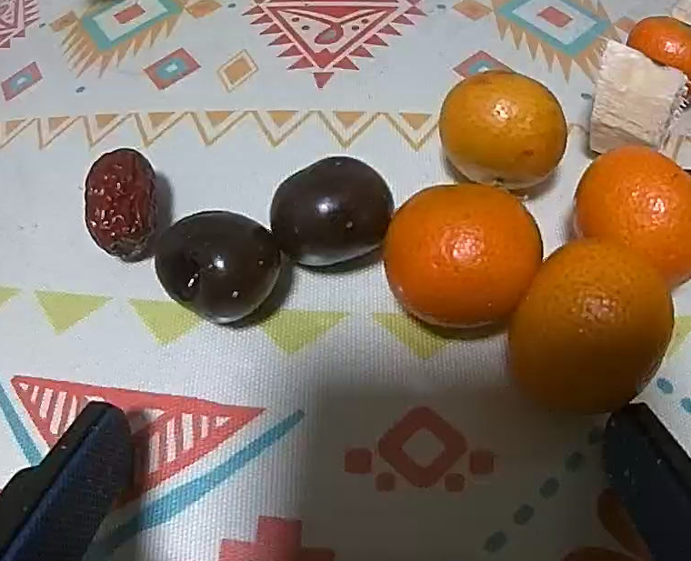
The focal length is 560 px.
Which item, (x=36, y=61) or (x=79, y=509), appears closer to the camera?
(x=79, y=509)

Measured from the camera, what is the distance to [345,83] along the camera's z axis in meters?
0.181

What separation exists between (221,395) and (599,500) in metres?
0.088

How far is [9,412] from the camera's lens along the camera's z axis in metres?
0.120

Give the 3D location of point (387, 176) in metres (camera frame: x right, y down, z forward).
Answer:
(0.012, -0.029, 0.157)

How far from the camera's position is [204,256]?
0.118 m

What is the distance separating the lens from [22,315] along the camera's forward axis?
13.5cm

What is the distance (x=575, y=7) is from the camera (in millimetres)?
210

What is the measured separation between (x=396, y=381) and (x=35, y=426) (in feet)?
0.291

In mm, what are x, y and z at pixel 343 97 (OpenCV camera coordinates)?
(-1, -60, 177)

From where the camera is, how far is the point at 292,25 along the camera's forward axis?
20.2cm

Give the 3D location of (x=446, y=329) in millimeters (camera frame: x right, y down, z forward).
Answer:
(24, 12, 131)

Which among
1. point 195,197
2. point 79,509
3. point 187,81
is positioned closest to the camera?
point 79,509

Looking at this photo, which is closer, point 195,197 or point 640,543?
point 640,543

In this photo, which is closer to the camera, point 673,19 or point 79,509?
point 79,509

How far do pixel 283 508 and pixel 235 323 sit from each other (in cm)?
4.6

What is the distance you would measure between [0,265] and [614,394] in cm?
16.4

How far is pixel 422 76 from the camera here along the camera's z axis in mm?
182

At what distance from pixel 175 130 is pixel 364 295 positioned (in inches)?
3.40

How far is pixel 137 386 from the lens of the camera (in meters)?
0.125

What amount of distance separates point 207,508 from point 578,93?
0.568 feet

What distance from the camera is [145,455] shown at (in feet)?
0.380

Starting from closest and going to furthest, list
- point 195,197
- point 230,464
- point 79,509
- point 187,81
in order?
1. point 79,509
2. point 230,464
3. point 195,197
4. point 187,81
